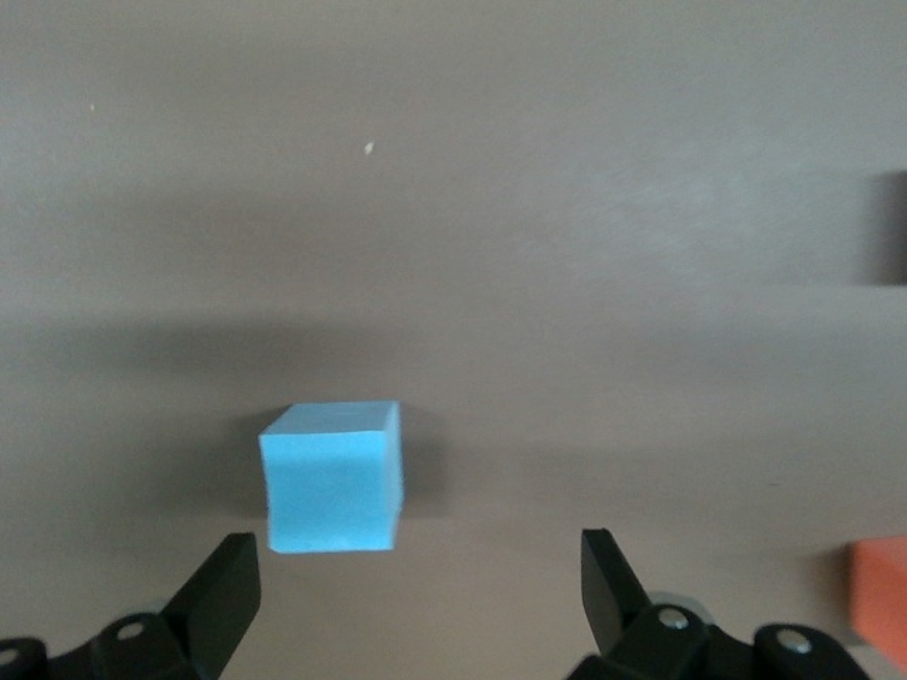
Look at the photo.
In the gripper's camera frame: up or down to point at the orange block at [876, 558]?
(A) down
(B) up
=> (A)
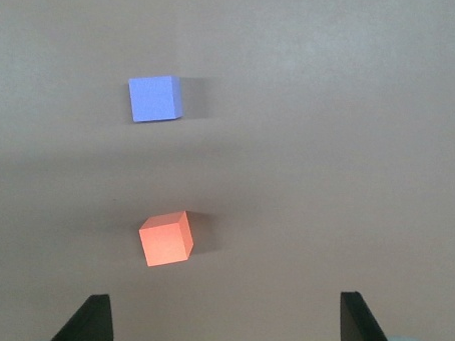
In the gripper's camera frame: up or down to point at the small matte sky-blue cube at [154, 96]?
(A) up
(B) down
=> (A)
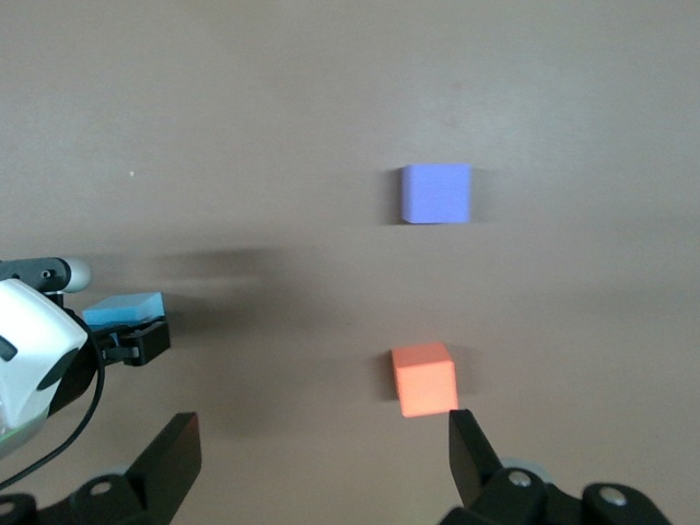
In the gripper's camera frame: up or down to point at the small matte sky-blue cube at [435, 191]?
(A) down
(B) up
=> (B)
